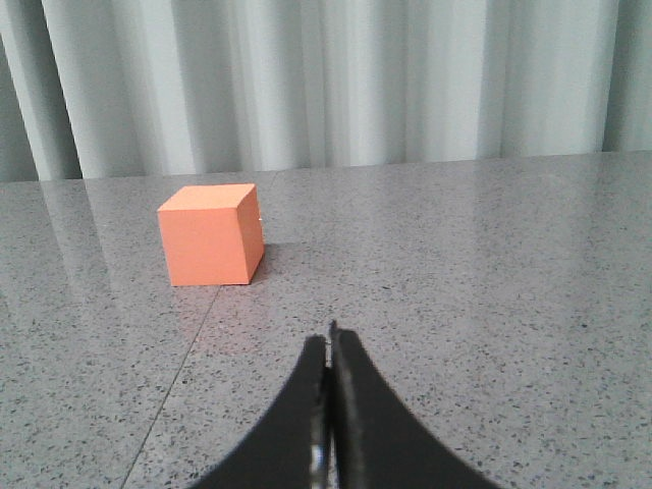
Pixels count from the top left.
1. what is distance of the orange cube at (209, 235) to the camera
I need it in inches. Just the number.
14.5
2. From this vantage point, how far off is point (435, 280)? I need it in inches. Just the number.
14.4
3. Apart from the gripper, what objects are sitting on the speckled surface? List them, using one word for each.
Block
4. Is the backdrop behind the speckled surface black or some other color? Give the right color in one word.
White
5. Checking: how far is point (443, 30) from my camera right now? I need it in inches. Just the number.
25.5
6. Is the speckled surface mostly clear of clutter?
Yes, mostly clear.
